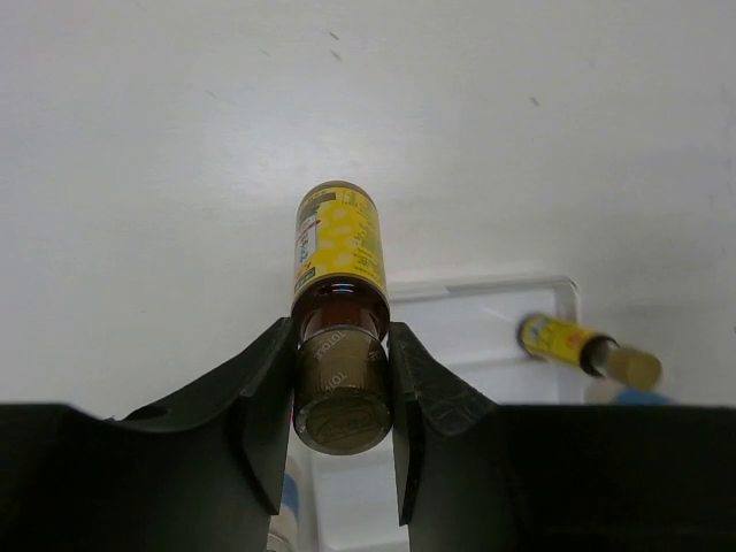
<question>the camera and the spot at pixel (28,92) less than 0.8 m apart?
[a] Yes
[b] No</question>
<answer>[a]</answer>
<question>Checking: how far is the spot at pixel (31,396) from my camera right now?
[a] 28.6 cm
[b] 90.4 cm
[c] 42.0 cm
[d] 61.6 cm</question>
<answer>[c]</answer>
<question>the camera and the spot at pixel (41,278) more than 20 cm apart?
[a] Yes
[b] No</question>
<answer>[a]</answer>
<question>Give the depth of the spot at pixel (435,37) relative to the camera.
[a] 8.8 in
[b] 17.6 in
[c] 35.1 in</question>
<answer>[b]</answer>
